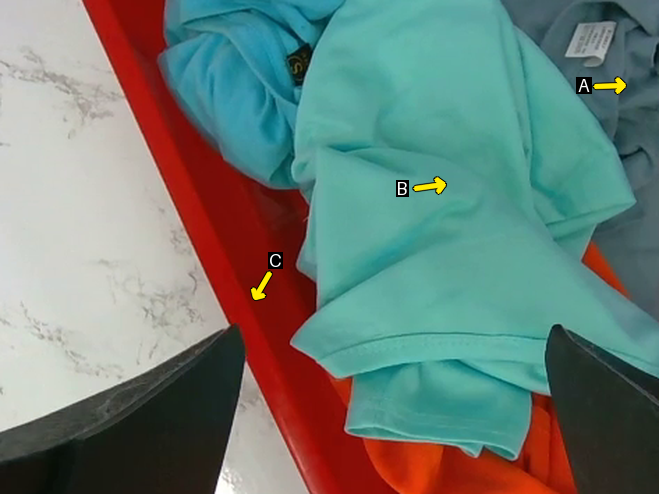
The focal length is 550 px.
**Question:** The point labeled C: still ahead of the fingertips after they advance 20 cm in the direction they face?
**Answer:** no

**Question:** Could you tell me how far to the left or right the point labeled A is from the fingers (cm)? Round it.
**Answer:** That's 12 cm to the right.

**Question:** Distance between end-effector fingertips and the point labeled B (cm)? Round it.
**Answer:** The point labeled B is 13 cm away.

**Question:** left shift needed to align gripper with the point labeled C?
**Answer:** yes

